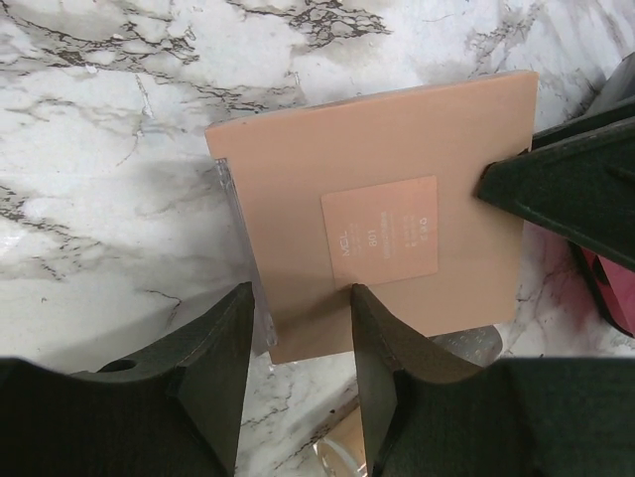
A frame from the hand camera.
Q1. Which is nearer in depth, the point at x=368, y=22 or the point at x=529, y=241?
A1. point at x=368, y=22

Q2. Find the depth of the point at x=130, y=198. Give it in centimeters. Round it. Number only.
A2. 15

Q3. What is the Euclidean distance between the point at x=77, y=53 and the point at x=130, y=198? Give it in centimeters. Round it. Number only.
A3. 6

Q4. Estimate how far from the lens the point at x=353, y=305 is. Give it in centimeters. Round it. Number only.
A4. 13

Q5. What's the distance to the point at x=389, y=172 from the camera position? Give it in centimeters. Round it. Number only.
A5. 13

Q6. Does the point at x=77, y=53 lie beyond 22 cm of the camera? Return a boolean.
A6. false

Q7. what depth is the point at x=298, y=249 at
Give it in centimeters. Round it. Number only.
A7. 14

Q8. How far would I have to move to get from the point at x=353, y=305 to the point at x=368, y=22 in a straight line? Give it in centimeters. Round it. Number only.
A8. 17

